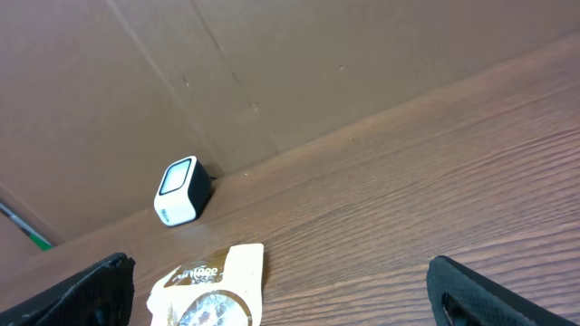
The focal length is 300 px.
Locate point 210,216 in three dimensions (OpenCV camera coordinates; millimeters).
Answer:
(-147, 105, 562)

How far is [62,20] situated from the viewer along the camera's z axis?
0.561 meters

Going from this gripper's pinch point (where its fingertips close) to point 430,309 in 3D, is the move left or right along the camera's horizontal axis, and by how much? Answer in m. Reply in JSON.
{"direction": "right", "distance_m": 0.118}

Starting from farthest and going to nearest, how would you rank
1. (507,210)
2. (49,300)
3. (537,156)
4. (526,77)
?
1. (526,77)
2. (537,156)
3. (507,210)
4. (49,300)

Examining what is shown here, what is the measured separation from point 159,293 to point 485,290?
0.355 metres

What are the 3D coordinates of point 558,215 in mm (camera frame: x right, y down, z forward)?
(236, 47, 254)

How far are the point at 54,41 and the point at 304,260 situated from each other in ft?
2.128

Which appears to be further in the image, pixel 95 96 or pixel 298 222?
pixel 95 96

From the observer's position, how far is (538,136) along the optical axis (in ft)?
1.116

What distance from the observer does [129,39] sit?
1.859ft

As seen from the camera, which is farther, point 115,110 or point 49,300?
point 115,110

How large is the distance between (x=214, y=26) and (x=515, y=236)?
0.541 metres

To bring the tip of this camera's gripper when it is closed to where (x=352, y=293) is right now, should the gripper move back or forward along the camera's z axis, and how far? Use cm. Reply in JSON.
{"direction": "forward", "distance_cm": 19.0}

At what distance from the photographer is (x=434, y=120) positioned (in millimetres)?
473

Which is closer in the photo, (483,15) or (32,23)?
(483,15)

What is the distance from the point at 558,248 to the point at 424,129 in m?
0.261

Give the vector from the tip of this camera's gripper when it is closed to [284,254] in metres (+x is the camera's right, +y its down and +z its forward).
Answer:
(-0.004, 0.085, 0.284)

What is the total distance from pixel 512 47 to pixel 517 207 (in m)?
0.378

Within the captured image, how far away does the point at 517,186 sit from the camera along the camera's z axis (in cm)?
29.7

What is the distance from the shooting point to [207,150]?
68.1 centimetres

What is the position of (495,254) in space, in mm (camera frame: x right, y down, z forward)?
(180, 80, 252)

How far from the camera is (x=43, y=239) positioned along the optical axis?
3.033 ft

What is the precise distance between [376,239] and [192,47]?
0.478 metres

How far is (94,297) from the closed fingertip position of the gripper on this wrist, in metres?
0.053

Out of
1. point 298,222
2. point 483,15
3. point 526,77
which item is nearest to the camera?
point 298,222

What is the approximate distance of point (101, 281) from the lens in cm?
7.9

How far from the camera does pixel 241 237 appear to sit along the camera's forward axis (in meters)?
0.455
